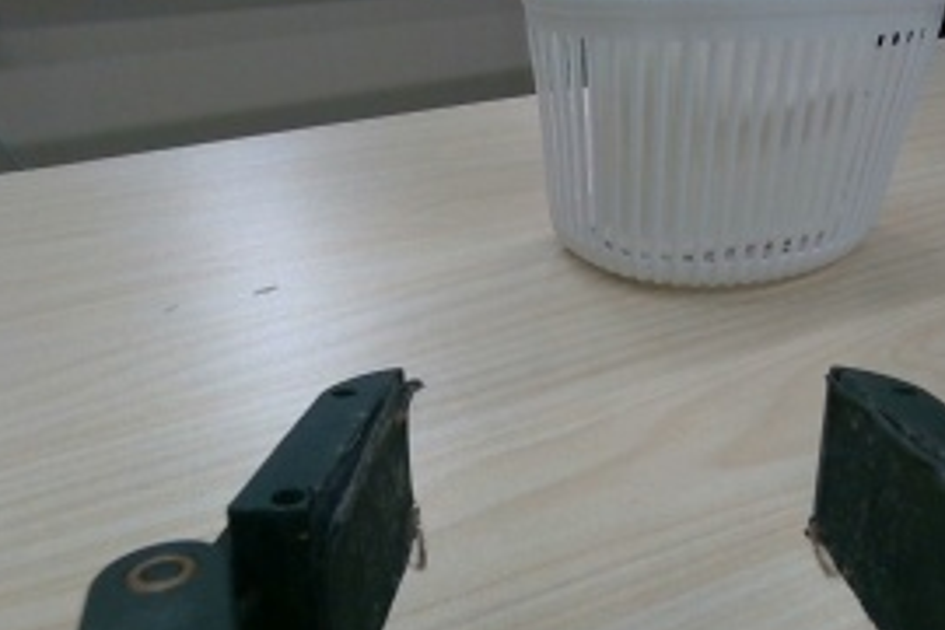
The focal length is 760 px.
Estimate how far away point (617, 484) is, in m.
0.194
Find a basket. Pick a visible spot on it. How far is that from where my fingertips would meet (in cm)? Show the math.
Where the fingertips would meet: pixel (621, 418), depth ≈ 11.4 cm
Basket: pixel (729, 96), depth ≈ 23.0 cm
Ahead = object depth - fingertip depth = 23.0 - 11.4 = 11.6 cm
Right of the fingertips ≈ 4.3 cm
Down from the fingertips ≈ -9.0 cm
Distance = √(ahead² + right² + down²) = √(11.6² + 4.3² + (-9.0)²) = 15.3 cm
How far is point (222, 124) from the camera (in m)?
1.452
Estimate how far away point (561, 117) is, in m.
0.257
